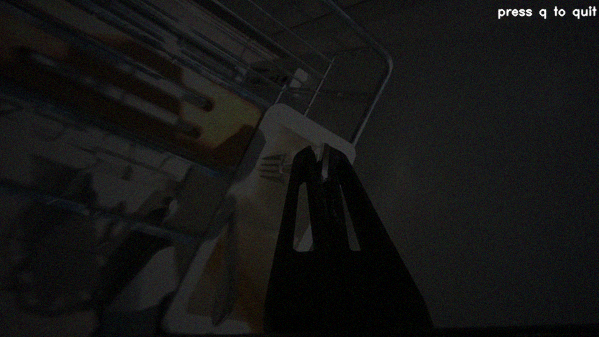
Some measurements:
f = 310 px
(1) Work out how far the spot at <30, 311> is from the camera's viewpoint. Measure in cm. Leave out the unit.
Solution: 68.0
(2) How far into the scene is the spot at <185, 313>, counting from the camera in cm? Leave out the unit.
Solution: 19.3
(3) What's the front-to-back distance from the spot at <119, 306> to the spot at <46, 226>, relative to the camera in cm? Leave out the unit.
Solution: 16.2
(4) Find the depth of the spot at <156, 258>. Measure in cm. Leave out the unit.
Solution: 52.8
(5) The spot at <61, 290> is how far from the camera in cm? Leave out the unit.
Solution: 69.8
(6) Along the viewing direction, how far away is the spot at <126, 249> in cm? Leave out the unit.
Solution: 74.0
